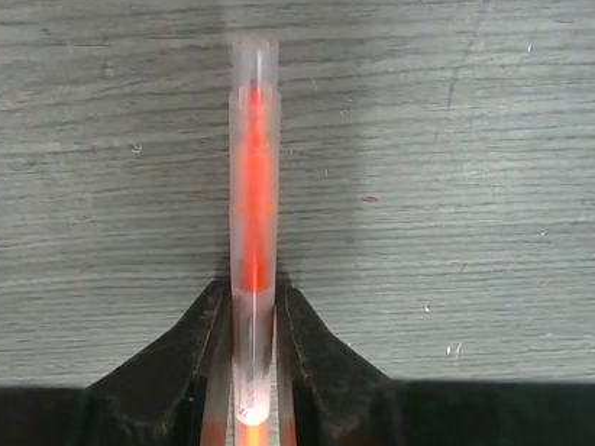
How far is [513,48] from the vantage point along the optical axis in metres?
0.13

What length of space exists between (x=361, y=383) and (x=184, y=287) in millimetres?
75

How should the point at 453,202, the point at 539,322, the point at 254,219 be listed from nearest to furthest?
the point at 254,219, the point at 453,202, the point at 539,322

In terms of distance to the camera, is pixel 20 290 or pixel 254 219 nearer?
pixel 254 219

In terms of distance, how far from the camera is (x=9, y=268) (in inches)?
5.52

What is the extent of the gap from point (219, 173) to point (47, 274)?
0.05m

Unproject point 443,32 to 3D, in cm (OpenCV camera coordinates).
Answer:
(3.1, -4.1, 12.4)

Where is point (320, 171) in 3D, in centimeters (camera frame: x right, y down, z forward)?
(0.5, -1.2, 13.6)

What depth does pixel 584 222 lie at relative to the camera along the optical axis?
5.89 inches

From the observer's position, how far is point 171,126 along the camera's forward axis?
127 millimetres

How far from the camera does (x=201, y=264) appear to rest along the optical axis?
14.5cm

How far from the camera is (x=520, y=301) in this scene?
0.16m

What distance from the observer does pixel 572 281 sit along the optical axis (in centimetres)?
15.8

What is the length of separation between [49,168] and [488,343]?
12.8 cm

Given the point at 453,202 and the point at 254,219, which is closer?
the point at 254,219

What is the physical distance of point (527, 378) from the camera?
0.570ft

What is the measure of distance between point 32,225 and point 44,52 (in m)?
0.04

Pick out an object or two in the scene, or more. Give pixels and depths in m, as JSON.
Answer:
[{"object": "orange pen", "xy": [254, 199], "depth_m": 0.119}]
